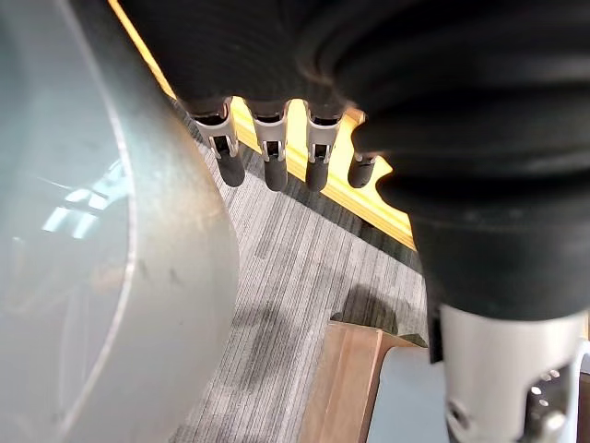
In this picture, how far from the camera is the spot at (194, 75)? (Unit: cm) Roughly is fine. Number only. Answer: 8
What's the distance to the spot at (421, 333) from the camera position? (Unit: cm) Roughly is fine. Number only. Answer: 83
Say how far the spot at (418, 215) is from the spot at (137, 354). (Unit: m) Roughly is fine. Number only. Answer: 0.07
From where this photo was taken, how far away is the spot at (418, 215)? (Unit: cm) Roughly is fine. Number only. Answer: 6
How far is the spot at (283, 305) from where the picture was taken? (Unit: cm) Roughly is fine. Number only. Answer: 64
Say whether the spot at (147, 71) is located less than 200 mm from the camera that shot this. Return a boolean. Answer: True
